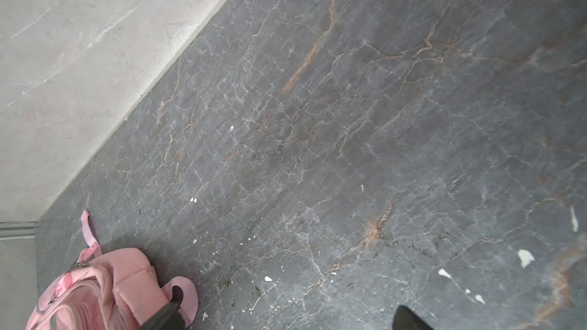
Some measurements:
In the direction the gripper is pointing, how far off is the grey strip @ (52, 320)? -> 13.2 cm in the pointing direction.
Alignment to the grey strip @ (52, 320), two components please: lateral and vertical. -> Translate 32.2 cm to the left and 19.6 cm down.
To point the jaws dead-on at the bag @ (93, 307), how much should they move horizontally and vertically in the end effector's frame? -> The sideways and vertical offset from the gripper's axis to the bag @ (93, 307) is 26.6 cm to the left and 18.1 cm down.
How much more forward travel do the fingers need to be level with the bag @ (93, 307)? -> 14.0 cm forward.
